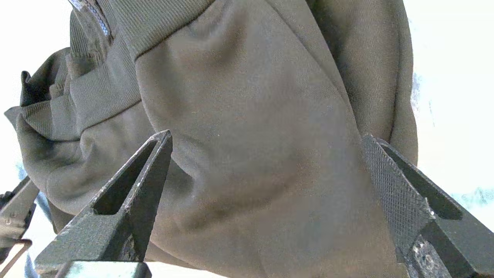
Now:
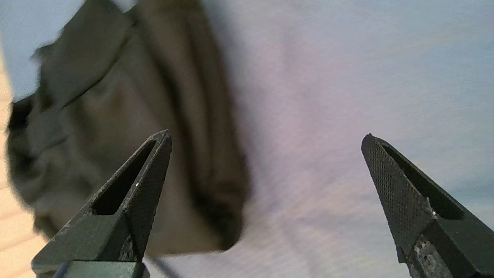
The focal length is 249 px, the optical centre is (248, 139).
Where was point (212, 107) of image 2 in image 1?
hidden
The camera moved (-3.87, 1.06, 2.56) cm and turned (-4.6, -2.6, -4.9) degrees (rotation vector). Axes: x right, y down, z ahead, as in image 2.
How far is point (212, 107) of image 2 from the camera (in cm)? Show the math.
Same point in image 1: hidden, so can't triangulate
Estimated depth ≈ 24.5 cm
